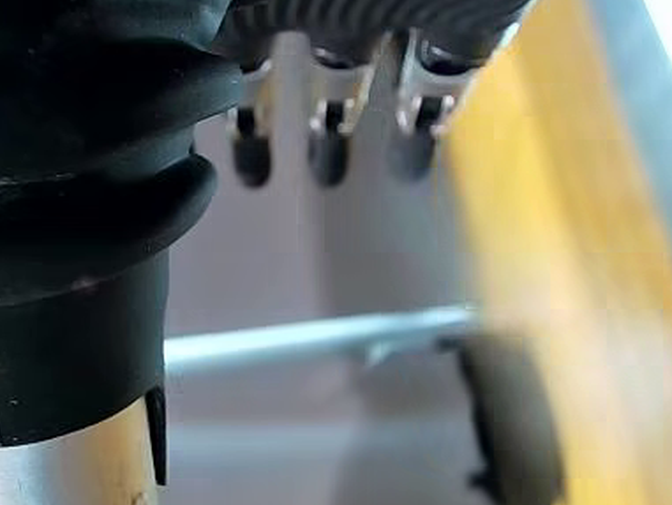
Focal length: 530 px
Query: Between the point at 87,251 and the point at 73,475, what's the distance in cm?
Result: 4.1
Query: How far does the point at 166,154 lie from the point of view of this shot in cm?
Result: 6.8
Query: Guess how far the point at 73,475 is from the lens. [cm]
Result: 7.8
Query: Give me the depth of the point at 179,30. [cm]
Result: 6.1
Query: How far back from the lens is the point at 27,403 in cm?
Result: 6.9
Query: Work out how much farther the point at 392,25 lies from the camera than the point at 87,251 does. [cm]
Result: 5.5
Query: how about the point at 200,2, is it farther than 10 cm from the camera
True or false?
Result: False.
